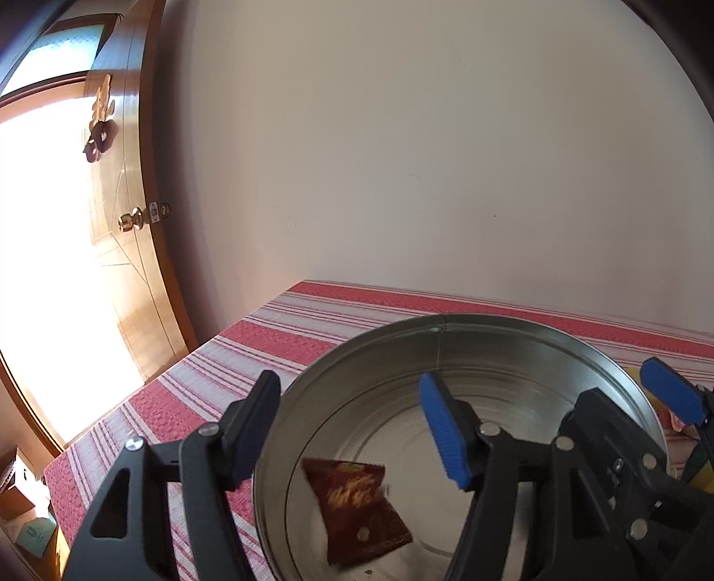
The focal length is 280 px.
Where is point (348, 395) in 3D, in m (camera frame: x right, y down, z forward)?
(-0.001, 0.074, 0.223)

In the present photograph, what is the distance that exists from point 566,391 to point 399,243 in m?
0.351

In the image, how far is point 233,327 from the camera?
0.409m

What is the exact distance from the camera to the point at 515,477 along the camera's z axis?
54 millimetres

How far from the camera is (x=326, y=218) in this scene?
498 mm

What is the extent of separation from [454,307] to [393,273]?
0.130m

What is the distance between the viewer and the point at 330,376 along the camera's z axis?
0.688 ft

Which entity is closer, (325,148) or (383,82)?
(383,82)

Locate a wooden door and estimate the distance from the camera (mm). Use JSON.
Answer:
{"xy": [125, 268], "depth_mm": 722}

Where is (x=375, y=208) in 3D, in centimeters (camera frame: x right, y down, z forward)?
(4.4, -16.8, 45.0)

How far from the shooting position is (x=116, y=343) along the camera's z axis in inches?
42.30

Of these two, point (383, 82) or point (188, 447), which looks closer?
point (188, 447)

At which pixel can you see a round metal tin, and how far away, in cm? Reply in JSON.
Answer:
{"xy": [446, 331], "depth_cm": 24.9}

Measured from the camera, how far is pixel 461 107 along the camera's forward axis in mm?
309

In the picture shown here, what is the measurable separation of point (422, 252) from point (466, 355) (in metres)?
0.241

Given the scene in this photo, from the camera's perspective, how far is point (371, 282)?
51.9cm

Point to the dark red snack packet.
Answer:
[357, 514]

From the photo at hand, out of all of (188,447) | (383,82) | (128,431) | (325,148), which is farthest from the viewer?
(325,148)

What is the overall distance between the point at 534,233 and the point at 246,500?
0.480m

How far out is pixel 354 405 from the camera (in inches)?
8.81
